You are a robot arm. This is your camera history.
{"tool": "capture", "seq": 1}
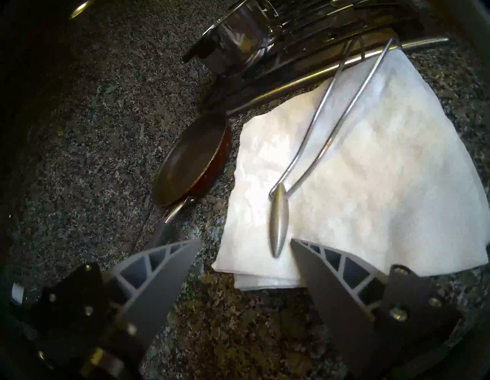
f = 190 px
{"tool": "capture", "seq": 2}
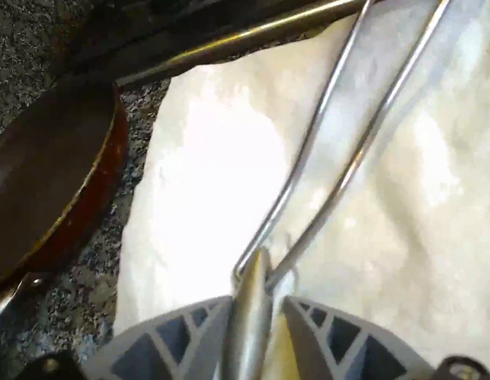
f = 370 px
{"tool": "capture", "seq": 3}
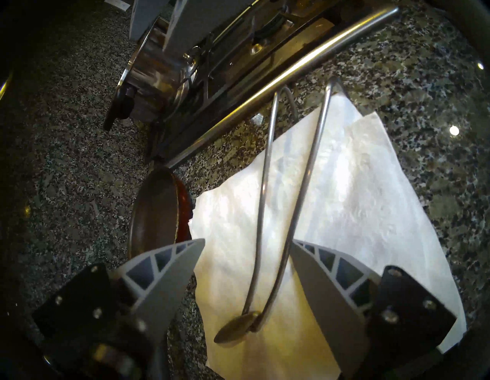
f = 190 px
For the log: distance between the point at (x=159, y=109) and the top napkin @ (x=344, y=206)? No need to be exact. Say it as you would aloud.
Three hundred fifty millimetres
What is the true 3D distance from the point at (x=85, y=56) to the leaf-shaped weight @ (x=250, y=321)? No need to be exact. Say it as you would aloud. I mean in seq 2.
Three hundred eighty-nine millimetres
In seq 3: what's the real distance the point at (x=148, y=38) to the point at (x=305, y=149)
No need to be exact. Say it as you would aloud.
Two hundred eighty-six millimetres
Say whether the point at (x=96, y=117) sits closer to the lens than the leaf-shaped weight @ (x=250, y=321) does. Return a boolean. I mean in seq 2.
False
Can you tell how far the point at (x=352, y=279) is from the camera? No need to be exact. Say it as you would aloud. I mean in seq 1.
Seventy-eight millimetres
